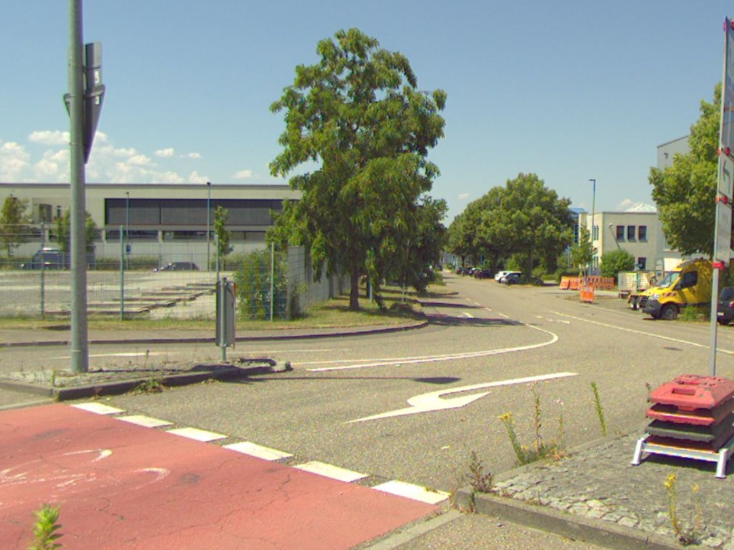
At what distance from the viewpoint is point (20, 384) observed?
7.53 metres

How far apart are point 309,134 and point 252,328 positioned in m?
9.31

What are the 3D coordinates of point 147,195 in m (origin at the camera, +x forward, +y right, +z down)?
(80.95, -22.43, -7.91)

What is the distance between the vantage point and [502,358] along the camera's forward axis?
1084 centimetres

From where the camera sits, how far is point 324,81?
2646 cm

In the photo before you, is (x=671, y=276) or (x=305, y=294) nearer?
(x=305, y=294)

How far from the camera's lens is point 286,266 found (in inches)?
863

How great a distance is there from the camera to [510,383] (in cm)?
850

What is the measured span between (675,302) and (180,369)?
28.9m

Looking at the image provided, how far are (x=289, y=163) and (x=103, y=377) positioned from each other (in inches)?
717

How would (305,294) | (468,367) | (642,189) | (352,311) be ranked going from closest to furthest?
1. (468,367)
2. (352,311)
3. (305,294)
4. (642,189)

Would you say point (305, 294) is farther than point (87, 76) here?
Yes

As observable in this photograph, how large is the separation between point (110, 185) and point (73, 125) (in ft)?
252

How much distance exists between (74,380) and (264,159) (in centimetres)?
1843

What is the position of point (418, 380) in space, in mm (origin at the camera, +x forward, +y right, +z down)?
(8421, 573, 1100)

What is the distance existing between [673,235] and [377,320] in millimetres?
16772

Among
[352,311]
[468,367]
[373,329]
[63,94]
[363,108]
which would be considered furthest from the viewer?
[363,108]

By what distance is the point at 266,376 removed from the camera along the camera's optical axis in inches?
335

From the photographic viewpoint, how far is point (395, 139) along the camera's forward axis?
84.7 feet

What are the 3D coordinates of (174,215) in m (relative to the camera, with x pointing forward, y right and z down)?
(80.96, -19.71, -5.99)

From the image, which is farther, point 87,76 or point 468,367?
point 468,367

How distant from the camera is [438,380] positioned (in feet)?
27.7

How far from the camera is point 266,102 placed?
87.0 ft
